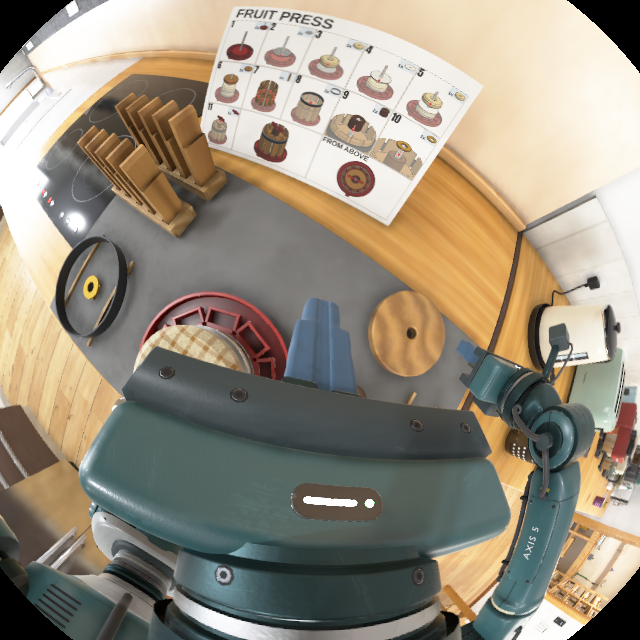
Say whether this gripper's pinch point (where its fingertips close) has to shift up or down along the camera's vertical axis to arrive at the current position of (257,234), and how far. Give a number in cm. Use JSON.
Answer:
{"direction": "up", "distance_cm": 12.9}

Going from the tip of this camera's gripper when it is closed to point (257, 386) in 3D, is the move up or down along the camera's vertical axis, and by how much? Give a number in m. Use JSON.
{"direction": "down", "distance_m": 0.022}

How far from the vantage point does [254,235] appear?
1.161ft

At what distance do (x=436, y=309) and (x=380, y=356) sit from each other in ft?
0.416

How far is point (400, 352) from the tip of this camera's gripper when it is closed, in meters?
0.237

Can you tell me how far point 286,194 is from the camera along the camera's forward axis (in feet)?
1.254

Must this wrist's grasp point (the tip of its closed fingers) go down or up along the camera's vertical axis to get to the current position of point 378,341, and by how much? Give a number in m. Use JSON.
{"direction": "down", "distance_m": 0.035}

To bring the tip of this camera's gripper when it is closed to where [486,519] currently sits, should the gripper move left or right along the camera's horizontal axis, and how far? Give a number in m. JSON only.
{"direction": "right", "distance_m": 0.042}

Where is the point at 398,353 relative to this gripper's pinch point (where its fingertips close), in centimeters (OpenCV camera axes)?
(11.8, 5.4, 19.7)

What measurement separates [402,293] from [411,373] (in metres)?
0.124

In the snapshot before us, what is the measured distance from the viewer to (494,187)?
0.439 meters

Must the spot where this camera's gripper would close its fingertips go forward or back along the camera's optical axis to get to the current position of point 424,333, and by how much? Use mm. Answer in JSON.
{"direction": "forward", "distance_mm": 207}

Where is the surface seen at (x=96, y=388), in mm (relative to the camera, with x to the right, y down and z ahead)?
(-1390, 426, 1020)

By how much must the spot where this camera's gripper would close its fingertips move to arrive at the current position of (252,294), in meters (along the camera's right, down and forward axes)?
(-0.098, -0.033, 0.192)

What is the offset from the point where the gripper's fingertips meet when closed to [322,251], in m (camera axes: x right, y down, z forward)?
(0.004, -0.102, 0.215)

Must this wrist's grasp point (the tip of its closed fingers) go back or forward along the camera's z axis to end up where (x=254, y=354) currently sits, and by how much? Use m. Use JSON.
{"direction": "forward", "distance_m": 0.153}

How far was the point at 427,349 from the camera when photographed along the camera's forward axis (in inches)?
14.09

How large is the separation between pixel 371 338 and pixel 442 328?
12.8 cm

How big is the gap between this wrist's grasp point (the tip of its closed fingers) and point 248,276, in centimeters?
22.9

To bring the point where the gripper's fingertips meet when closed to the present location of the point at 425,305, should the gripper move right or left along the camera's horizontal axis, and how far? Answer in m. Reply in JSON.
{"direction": "right", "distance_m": 0.169}
